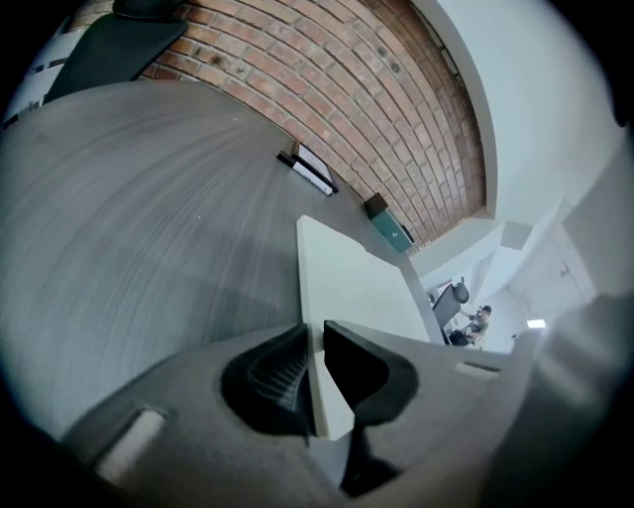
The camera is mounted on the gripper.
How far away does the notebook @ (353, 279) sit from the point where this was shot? 183 mm
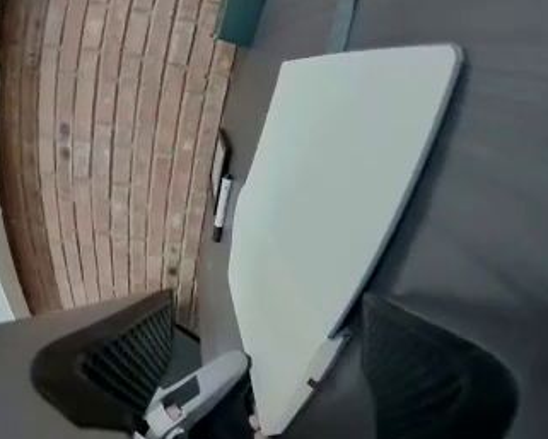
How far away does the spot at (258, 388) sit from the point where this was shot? 226 mm
